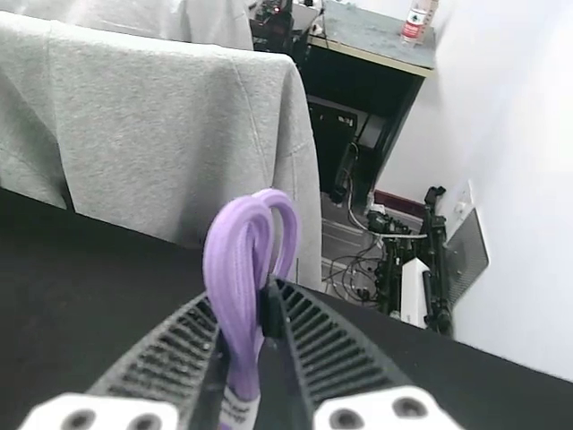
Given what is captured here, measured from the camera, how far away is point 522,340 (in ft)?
2.988

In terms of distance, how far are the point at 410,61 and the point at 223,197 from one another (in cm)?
121.9

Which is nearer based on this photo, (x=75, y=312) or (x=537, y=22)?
(x=75, y=312)

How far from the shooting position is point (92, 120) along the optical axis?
0.510 metres

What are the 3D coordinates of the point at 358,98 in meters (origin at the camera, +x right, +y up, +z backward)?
(0.350, 0.499, -1.816)

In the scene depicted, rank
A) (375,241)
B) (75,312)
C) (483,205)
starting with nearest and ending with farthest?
1. (75,312)
2. (483,205)
3. (375,241)

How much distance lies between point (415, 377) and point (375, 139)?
5.273 feet

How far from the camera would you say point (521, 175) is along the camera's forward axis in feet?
3.761

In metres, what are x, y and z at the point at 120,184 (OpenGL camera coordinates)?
(-0.219, 0.036, -0.557)

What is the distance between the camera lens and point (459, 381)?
462 millimetres

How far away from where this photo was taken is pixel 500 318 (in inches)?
40.23

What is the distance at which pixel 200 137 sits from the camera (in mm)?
535

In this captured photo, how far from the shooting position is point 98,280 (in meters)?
0.483

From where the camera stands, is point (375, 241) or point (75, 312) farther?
point (375, 241)

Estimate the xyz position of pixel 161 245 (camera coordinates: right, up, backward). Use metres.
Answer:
(-0.157, -0.047, -0.536)

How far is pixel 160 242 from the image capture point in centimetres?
54.2

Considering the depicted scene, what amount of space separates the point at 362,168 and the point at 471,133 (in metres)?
0.577

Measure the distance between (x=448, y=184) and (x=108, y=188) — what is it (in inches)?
59.32

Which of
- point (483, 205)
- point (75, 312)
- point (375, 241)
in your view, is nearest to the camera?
point (75, 312)

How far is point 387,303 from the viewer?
54.32 inches

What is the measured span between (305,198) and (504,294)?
728 millimetres

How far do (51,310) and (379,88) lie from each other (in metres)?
1.613
